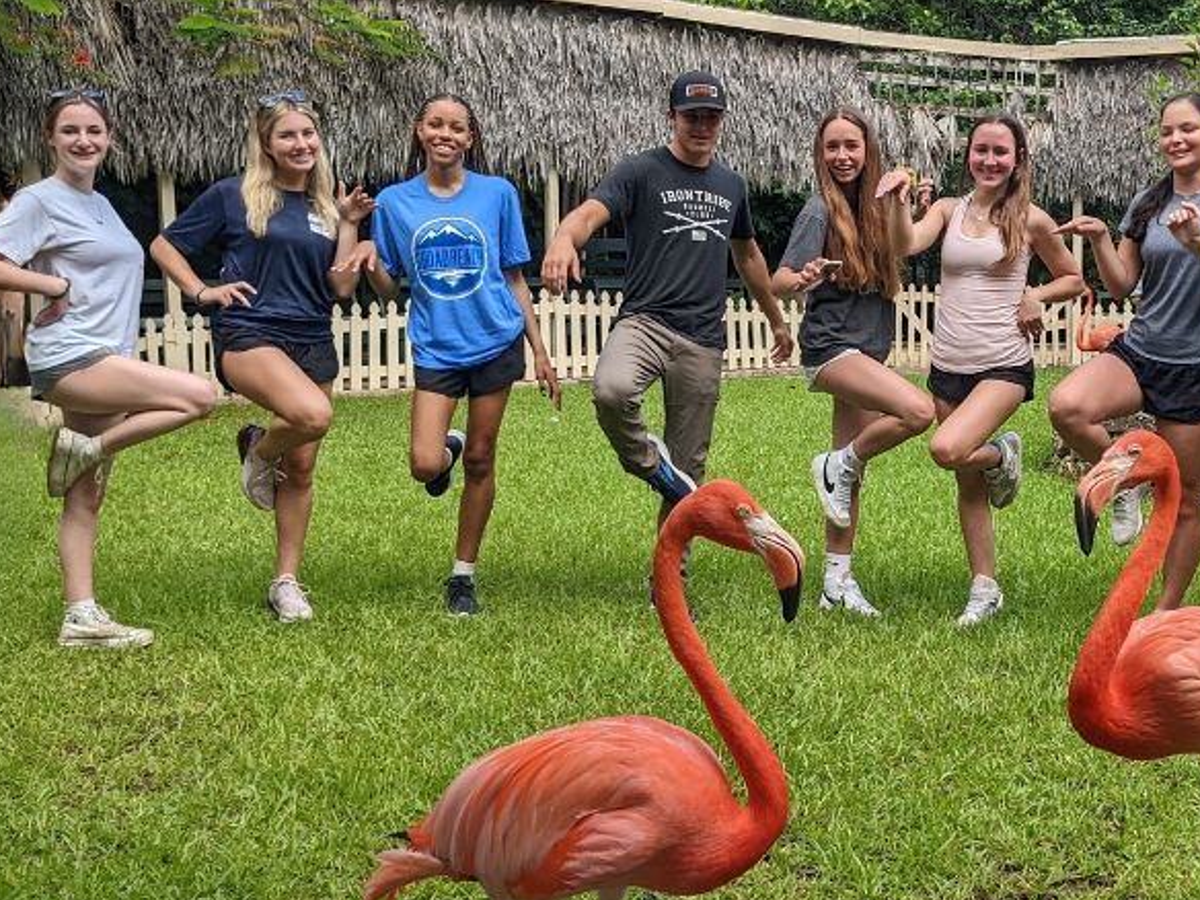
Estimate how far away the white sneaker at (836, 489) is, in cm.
664.8
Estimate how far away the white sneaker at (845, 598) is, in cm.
686.3
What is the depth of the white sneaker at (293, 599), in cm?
666.0
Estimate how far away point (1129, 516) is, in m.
5.359
